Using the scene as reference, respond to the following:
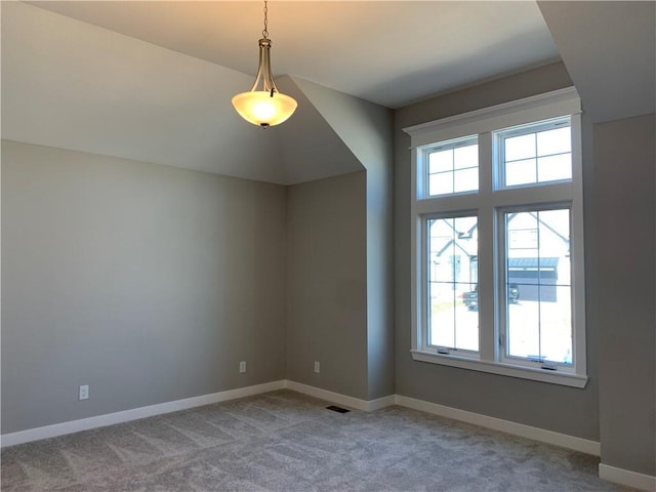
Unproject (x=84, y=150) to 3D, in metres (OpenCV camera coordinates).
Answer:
(-2.13, -0.84, 4.11)

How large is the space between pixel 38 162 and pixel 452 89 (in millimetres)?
3702

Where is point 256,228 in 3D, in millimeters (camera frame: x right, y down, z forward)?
(-813, -205, 5367)

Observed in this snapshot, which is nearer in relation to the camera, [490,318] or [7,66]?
[7,66]

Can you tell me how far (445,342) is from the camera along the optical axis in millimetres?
4582

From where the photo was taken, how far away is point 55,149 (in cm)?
396

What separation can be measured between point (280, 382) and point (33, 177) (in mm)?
3285

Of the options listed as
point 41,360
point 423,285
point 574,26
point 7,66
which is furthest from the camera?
point 423,285

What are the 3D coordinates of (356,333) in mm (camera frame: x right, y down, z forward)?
(286, 890, 4773)

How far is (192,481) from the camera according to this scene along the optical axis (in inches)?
121

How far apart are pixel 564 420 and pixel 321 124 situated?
3.27 metres

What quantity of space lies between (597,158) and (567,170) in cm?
64

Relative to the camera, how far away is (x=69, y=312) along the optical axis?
3996mm

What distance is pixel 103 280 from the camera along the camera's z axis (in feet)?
13.8

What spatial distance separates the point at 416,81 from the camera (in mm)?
4242

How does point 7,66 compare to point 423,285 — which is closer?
point 7,66

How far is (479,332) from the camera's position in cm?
427

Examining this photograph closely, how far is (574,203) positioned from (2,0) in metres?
4.17

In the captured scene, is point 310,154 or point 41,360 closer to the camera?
point 41,360

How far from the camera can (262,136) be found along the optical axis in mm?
4824

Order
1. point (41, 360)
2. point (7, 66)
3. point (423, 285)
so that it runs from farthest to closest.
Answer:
point (423, 285), point (41, 360), point (7, 66)

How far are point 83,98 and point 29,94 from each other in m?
0.36

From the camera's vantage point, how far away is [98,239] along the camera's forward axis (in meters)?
4.20
